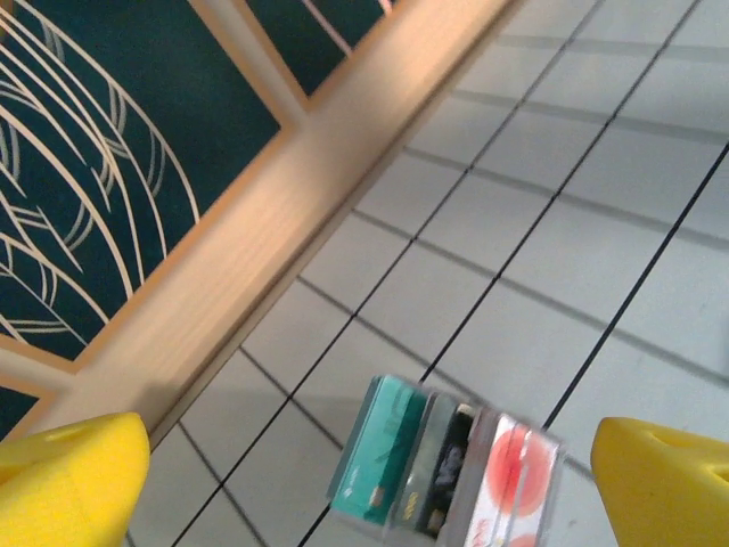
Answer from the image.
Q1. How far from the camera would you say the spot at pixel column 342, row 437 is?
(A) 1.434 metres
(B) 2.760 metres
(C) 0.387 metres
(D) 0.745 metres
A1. (C) 0.387 metres

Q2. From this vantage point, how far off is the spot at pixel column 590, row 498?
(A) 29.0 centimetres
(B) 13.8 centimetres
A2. (A) 29.0 centimetres

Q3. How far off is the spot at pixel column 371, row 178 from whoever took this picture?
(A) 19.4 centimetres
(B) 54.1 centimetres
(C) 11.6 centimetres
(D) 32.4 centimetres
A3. (B) 54.1 centimetres

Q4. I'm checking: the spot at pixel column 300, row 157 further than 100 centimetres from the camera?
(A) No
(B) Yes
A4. (A) No

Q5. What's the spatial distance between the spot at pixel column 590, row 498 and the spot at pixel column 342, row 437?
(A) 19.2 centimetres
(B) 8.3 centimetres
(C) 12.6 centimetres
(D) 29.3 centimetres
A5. (A) 19.2 centimetres

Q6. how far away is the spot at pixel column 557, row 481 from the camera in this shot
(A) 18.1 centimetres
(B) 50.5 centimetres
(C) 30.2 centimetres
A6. (C) 30.2 centimetres

